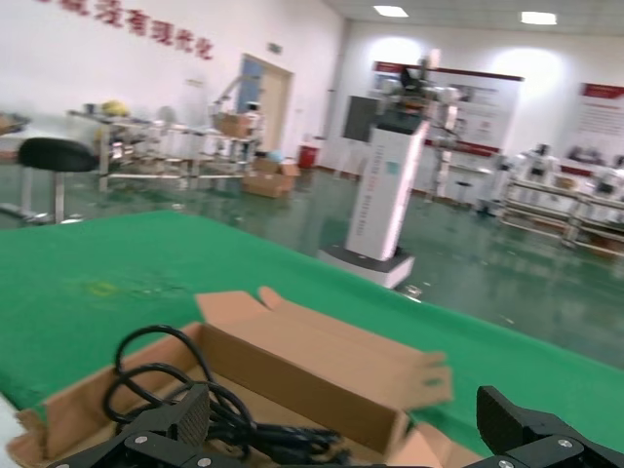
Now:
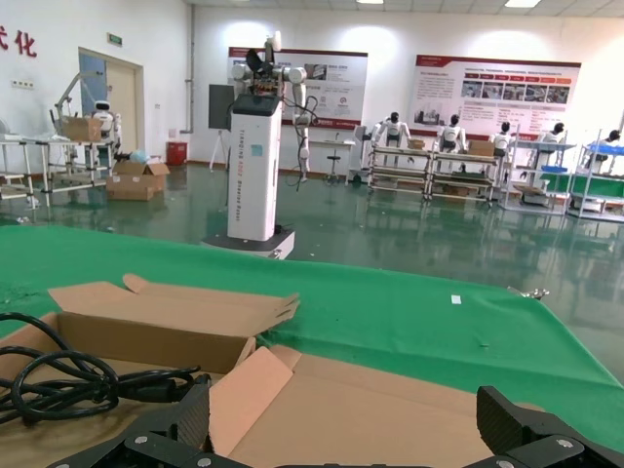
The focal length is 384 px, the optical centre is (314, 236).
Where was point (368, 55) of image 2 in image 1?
[524, 79]
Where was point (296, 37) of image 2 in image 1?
[446, 56]
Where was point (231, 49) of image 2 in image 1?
[378, 63]
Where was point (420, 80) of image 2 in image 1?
[583, 112]
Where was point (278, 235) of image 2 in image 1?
[397, 257]
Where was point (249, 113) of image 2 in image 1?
[391, 130]
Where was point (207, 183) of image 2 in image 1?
[330, 190]
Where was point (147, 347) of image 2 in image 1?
[282, 386]
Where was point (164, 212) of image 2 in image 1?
[286, 211]
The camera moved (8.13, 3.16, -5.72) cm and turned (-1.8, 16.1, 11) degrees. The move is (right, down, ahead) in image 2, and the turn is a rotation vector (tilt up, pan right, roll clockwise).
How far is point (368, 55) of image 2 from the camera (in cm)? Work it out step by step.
In image 1: (524, 79)
Lens distortion: small
With the camera's turn undone = (524, 79) rotated by (1.8, -16.1, -11) degrees = (371, 55)
Disparity in x = 371 - 368 = 3 px, too small to triangulate
Estimated depth ≈ 621.8 cm
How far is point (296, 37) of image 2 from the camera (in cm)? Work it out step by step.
In image 1: (446, 56)
Lens distortion: small
With the camera's turn undone = (446, 56) rotated by (1.8, -16.1, -11) degrees = (299, 38)
Disparity in x = 299 - 296 = 3 px, too small to triangulate
Estimated depth ≈ 635.5 cm
